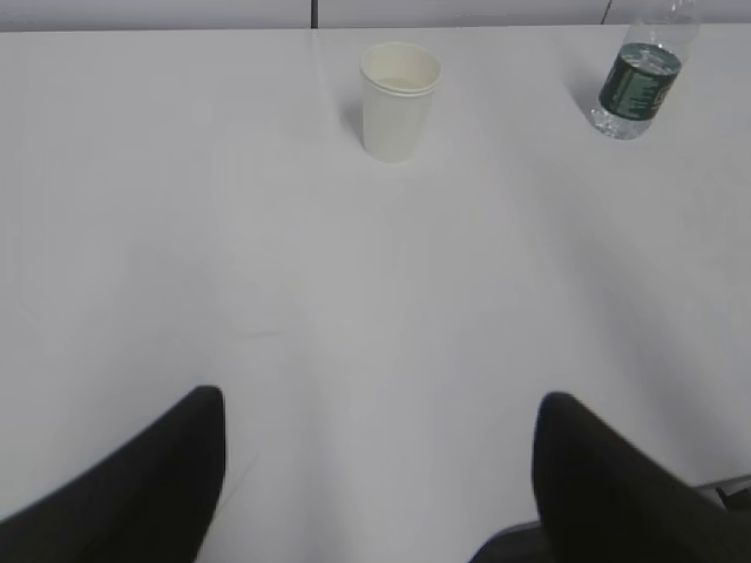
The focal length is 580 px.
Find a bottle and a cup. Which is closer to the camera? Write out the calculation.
Bottle: at (636, 86), depth ≈ 55.0 cm
Cup: at (399, 99), depth ≈ 46.9 cm
Comparison: 46.9 < 55.0
Closer to the camera: cup
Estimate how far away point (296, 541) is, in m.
0.318
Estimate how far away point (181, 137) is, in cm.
53.1
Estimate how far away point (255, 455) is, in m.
0.346
